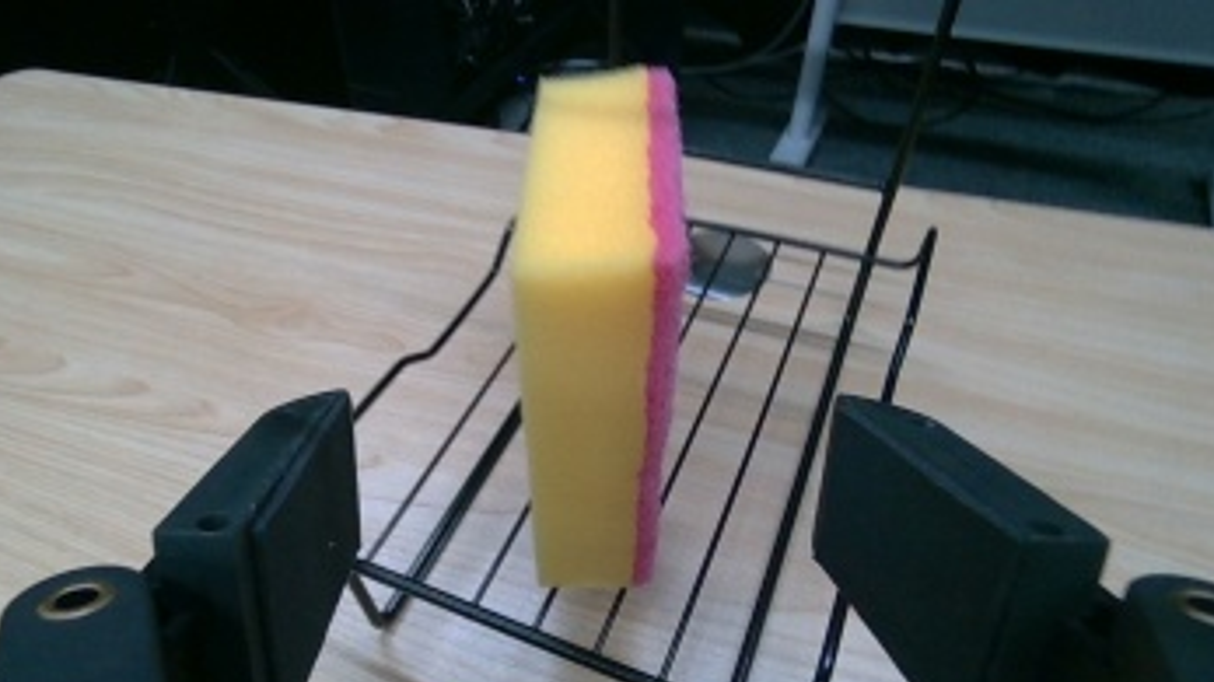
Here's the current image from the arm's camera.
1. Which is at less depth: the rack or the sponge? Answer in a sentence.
The sponge is closest.
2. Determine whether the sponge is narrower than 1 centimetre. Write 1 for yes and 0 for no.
0
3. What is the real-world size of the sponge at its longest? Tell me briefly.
12 centimetres or so.
